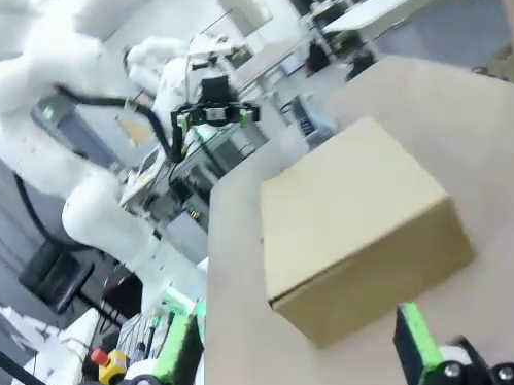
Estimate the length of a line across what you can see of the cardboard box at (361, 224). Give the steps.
Actual size ≈ 18.1 cm
Endpoints: (266, 286), (433, 179)
Size in the image = sqrt((433 - 266)^2 + (286 - 179)^2) = 198 px
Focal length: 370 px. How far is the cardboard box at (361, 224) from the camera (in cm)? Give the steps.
Distance = focal length * actual size / size in the image = 370 * 18.1 / 198 = 33.8 cm
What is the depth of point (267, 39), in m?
5.465
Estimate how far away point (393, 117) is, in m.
0.632
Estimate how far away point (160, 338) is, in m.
0.810
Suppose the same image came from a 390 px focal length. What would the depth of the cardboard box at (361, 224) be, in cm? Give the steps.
Distance = focal length * actual size / size in the image = 390 * 18.1 / 198 = 35.7 cm
